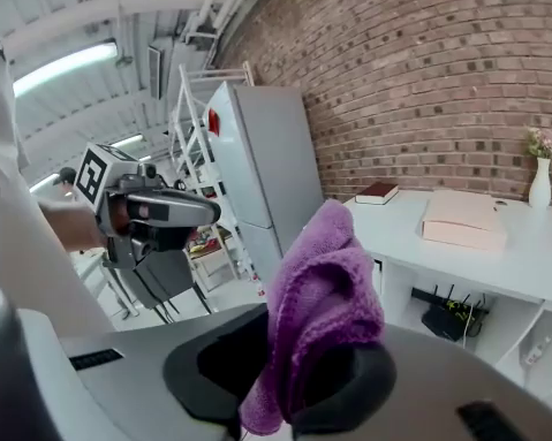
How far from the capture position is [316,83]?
0.997 metres

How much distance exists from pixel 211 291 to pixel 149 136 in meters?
2.769

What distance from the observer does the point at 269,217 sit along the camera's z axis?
3.487 feet

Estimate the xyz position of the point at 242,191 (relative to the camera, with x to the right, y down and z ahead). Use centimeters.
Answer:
(-21.6, -18.5, 110.6)

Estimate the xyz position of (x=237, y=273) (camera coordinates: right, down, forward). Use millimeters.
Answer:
(-406, 566, 1804)

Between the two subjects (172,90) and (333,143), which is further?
(172,90)

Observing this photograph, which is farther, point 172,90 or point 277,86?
point 172,90

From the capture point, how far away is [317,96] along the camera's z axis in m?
1.042

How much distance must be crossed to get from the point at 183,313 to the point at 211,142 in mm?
1543

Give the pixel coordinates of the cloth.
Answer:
(323, 294)

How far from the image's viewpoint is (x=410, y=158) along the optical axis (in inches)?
29.99

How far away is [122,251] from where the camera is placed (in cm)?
18.4

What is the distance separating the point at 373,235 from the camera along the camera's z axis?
22.10 inches

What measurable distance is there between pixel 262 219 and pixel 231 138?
523mm

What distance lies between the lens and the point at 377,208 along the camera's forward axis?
2.440 ft

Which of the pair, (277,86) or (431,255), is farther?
(277,86)

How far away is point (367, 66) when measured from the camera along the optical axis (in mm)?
700

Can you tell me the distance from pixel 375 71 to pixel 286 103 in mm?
571
